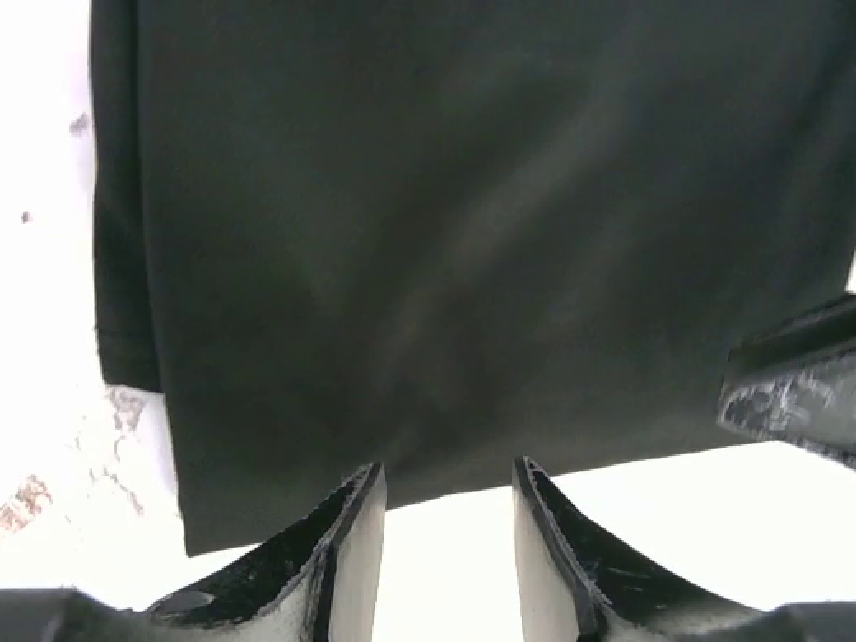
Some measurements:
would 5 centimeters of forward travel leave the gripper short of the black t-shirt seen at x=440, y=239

Yes

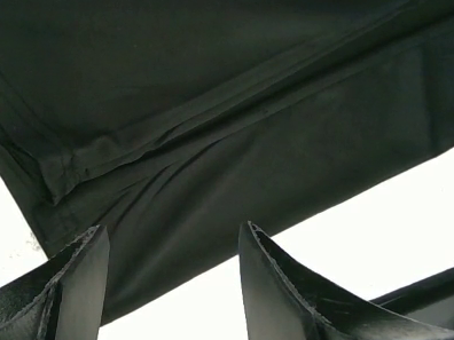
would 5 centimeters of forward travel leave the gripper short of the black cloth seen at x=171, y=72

Yes

